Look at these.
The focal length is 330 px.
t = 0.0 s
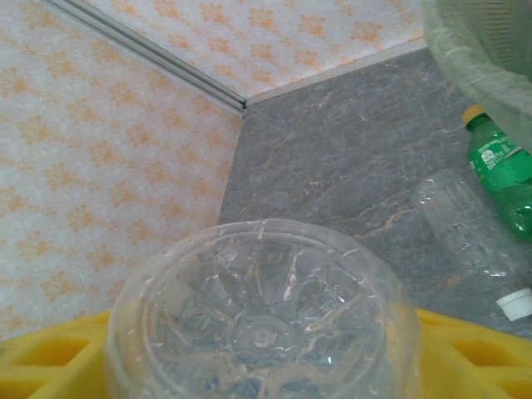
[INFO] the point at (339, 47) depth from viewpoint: 60.7 cm
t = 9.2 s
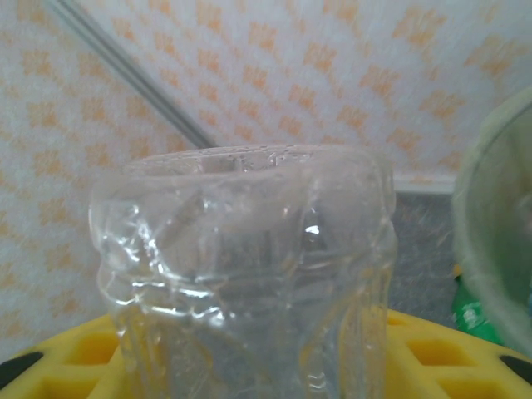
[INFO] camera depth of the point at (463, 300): 39.9 cm
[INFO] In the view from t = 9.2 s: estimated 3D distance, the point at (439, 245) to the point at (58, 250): 70.3 cm
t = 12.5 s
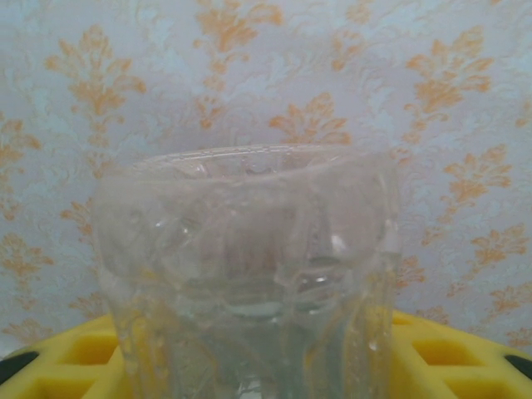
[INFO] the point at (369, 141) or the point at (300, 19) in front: The point at (300, 19)
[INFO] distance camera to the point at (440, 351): 7.1 cm
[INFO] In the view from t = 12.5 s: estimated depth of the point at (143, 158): 23.8 cm
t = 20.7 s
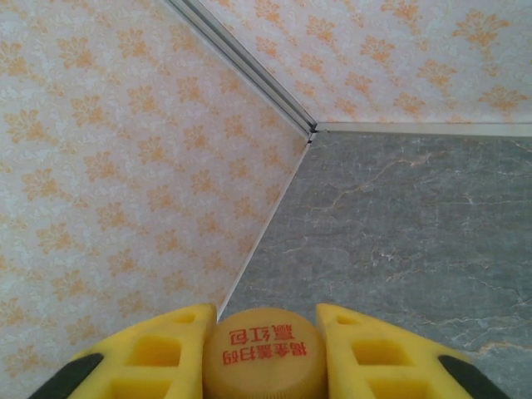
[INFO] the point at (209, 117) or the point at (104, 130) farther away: The point at (209, 117)
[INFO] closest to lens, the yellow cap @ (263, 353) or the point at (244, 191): The yellow cap @ (263, 353)
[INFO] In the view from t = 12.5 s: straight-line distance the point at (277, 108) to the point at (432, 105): 10.6 cm
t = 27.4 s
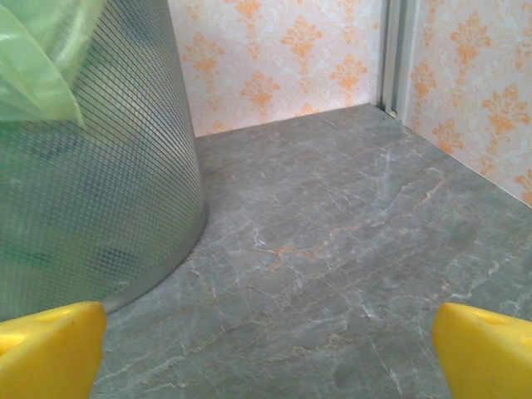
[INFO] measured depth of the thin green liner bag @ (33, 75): 12.6 cm
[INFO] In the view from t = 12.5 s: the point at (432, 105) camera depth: 22.1 cm
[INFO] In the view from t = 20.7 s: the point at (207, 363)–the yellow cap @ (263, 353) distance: 1.3 cm
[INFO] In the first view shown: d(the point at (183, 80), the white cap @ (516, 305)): 78.0 cm
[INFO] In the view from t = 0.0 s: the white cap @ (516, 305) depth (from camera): 29.9 cm
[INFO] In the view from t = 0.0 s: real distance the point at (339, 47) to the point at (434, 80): 20.6 cm
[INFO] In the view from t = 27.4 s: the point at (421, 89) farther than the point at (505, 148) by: 11.1 cm
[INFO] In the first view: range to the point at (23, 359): 6.3 cm
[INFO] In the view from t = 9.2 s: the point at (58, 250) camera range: 64.3 cm
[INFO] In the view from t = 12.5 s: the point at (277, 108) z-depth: 21.9 cm
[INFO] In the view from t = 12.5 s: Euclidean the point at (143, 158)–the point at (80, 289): 17.4 cm
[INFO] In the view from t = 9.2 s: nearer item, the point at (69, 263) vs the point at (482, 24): The point at (482, 24)
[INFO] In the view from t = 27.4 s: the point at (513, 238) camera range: 24.0 cm
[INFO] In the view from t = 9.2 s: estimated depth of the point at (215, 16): 50.5 cm
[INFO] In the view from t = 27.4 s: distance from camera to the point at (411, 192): 30.2 cm
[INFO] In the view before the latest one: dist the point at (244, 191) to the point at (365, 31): 41.8 cm
